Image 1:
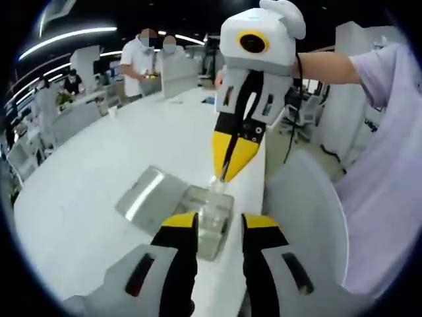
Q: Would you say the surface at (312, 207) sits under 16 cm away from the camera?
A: no
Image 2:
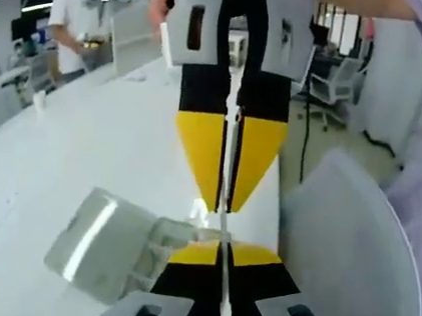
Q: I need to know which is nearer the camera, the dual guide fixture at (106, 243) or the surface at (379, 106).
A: dual guide fixture at (106, 243)
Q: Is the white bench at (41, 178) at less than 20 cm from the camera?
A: no
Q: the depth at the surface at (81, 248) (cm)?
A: 24.2
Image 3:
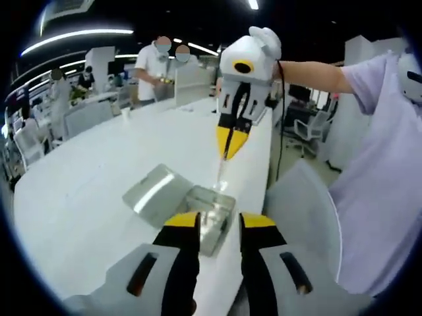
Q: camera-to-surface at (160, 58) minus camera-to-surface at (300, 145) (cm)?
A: -124.3
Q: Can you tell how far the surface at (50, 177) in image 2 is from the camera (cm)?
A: 42.3
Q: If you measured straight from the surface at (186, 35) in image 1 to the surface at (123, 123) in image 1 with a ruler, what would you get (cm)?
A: 530.9
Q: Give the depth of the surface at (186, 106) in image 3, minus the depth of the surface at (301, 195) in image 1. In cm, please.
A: 95.8
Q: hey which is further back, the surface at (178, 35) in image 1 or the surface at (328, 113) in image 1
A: surface at (178, 35) in image 1
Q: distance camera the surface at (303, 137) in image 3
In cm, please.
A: 209.9
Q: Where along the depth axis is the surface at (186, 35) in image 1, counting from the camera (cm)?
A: 383.5
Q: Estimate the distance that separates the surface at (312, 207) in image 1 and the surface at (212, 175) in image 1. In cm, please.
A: 30.6
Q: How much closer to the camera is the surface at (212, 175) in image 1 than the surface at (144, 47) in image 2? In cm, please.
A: 76.2
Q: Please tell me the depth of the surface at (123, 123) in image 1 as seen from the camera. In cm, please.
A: 73.8
